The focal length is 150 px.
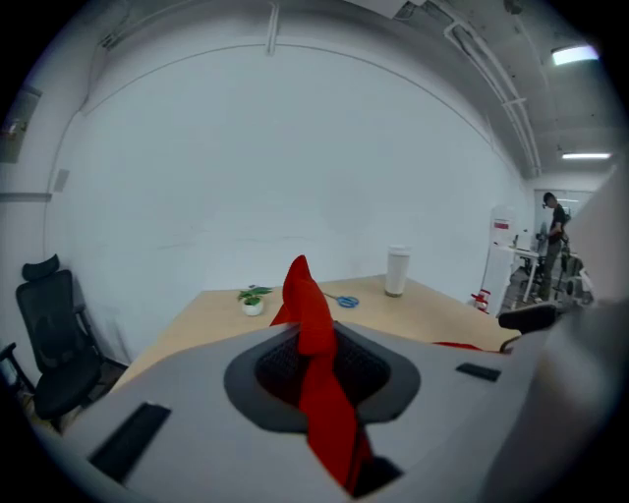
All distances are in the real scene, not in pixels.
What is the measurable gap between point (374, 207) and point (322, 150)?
36.1 centimetres

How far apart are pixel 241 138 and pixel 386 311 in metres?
0.855

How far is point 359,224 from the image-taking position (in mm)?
682

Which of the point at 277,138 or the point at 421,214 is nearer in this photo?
the point at 277,138

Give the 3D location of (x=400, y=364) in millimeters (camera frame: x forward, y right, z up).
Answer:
(49, 35, -49)

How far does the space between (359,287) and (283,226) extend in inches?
16.19

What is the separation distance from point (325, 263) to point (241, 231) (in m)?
0.390

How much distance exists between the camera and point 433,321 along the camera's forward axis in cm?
34.6

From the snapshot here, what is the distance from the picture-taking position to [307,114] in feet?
1.742

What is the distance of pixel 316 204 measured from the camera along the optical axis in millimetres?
618

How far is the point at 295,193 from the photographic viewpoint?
587 millimetres

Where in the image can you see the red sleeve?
(317,353)

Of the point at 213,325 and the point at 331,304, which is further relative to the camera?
the point at 331,304

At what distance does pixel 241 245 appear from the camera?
1.869 ft

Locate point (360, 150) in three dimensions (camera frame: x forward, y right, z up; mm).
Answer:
(619, 203, 480)

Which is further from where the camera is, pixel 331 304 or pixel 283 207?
pixel 283 207

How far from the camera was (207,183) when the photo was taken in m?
0.491

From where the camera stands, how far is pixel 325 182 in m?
0.609
